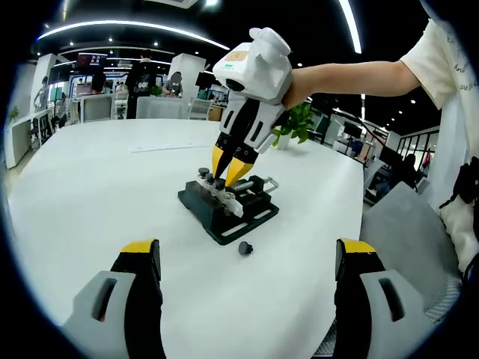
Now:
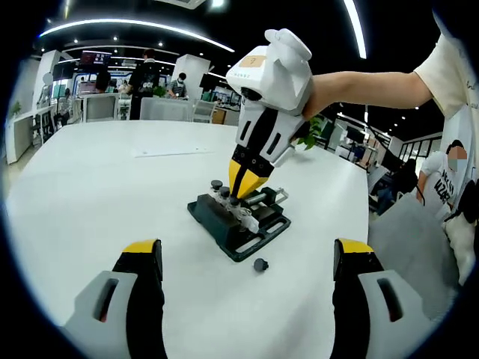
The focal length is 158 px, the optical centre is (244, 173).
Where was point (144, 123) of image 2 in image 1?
[140, 121]
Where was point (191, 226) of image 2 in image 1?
[180, 212]
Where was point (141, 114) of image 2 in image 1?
[137, 114]
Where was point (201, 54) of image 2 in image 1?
[197, 53]
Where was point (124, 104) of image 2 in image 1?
[121, 104]
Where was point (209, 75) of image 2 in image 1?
[204, 74]
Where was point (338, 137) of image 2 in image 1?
[336, 132]
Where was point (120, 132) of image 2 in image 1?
[117, 130]
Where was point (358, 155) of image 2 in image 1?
[355, 150]
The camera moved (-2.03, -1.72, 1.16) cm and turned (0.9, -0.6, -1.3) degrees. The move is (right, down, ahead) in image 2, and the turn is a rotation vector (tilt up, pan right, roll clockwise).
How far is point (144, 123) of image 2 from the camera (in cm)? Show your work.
Match in image 1: (140, 121)
Lens distortion: too large to triangulate
Depth ≈ 77.0 cm
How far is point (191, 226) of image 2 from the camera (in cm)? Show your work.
Match in image 1: (180, 212)
Lens distortion: too large to triangulate
Depth ≈ 22.9 cm
